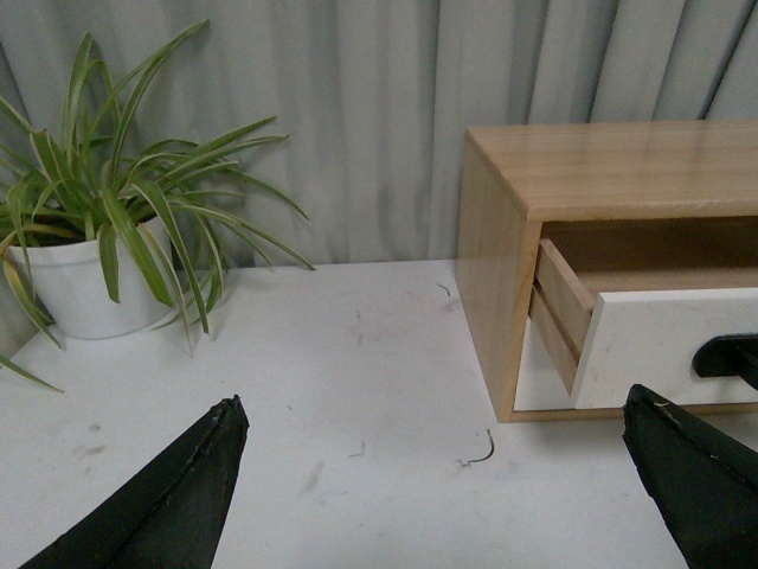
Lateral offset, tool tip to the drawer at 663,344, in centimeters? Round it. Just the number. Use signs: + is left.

-15

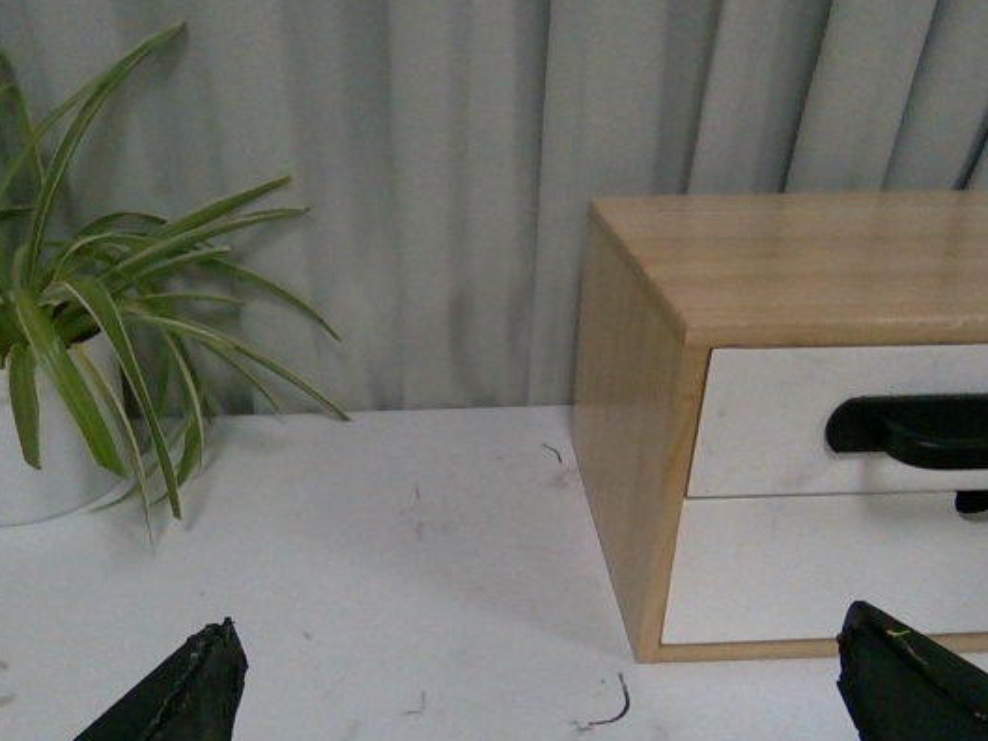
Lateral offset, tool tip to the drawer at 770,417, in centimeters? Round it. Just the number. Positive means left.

-14

